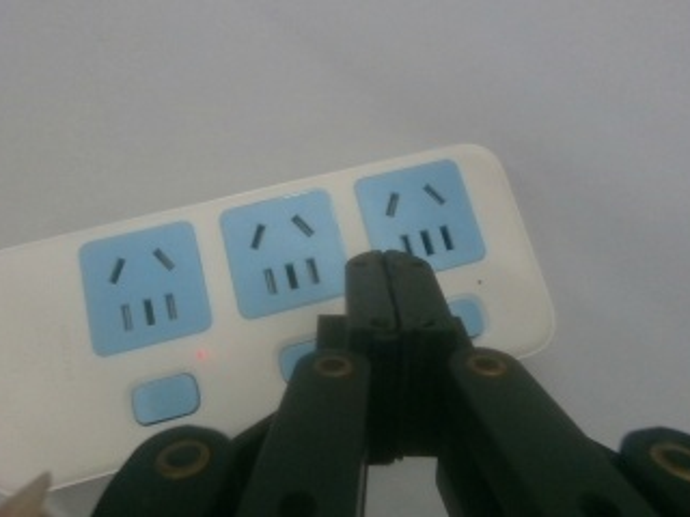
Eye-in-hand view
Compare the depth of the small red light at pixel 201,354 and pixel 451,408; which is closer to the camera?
pixel 451,408
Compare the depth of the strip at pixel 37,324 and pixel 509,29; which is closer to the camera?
the strip at pixel 37,324
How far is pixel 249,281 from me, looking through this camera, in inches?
5.4 in
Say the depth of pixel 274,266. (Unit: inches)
5.4 in
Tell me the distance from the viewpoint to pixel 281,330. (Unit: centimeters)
13.4 cm
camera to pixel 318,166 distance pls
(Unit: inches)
7.0 in
